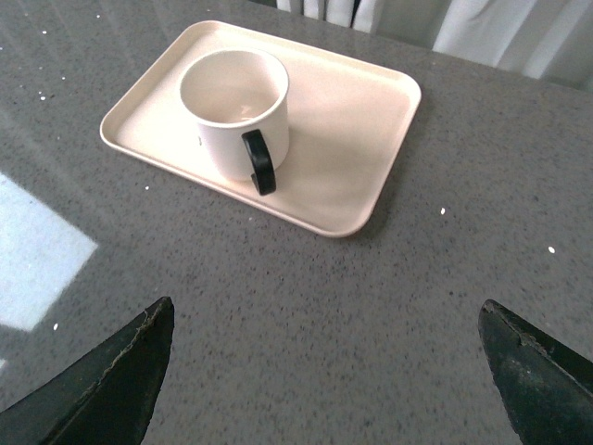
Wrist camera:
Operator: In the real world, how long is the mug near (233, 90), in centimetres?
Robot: 11.8cm.
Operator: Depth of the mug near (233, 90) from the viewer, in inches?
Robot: 14.3in.
